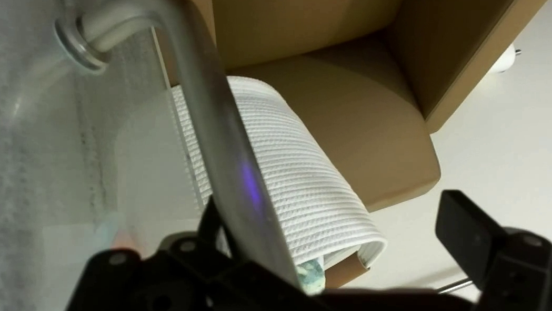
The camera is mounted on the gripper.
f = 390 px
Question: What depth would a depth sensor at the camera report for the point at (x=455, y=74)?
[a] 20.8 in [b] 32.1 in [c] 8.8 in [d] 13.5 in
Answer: [b] 32.1 in

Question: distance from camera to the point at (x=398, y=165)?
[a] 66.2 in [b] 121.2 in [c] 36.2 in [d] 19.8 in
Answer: [c] 36.2 in

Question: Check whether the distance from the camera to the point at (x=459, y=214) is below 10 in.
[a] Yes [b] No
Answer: [a] Yes

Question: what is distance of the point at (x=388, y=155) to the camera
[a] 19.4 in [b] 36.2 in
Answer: [b] 36.2 in

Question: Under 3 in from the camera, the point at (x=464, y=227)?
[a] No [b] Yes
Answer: [a] No

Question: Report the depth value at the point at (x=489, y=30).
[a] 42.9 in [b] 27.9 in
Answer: [b] 27.9 in

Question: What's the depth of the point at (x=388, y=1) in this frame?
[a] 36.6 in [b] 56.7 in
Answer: [a] 36.6 in

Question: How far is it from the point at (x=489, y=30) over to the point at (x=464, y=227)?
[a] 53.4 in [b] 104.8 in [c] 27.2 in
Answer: [c] 27.2 in

